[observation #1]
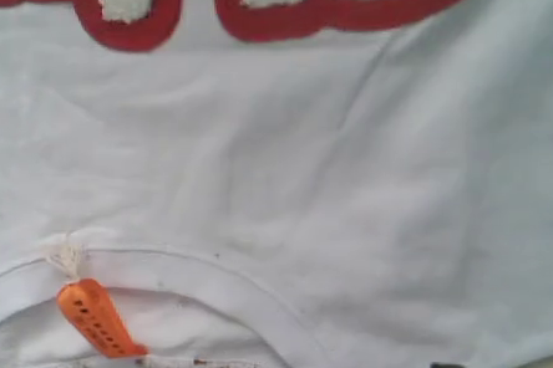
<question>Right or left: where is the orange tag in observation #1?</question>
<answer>left</answer>
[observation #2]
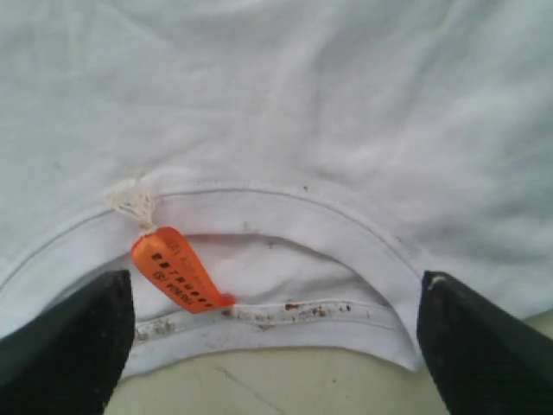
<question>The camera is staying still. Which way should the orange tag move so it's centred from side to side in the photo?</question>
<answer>right</answer>
